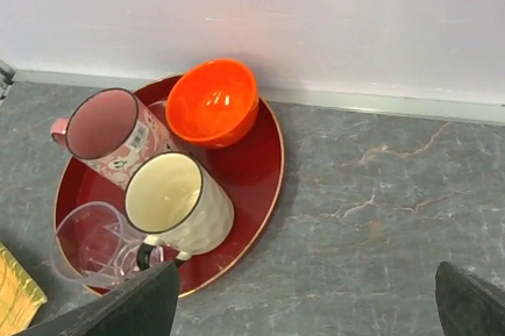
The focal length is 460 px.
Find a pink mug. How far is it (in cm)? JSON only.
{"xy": [107, 130], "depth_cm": 45.7}
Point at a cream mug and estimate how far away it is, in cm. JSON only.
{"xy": [179, 200], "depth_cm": 47.0}
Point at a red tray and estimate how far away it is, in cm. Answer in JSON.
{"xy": [258, 180], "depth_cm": 52.3}
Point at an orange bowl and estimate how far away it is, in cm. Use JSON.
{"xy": [214, 101], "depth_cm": 54.5}
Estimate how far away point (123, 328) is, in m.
0.107
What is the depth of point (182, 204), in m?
0.470
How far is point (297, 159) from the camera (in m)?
0.528
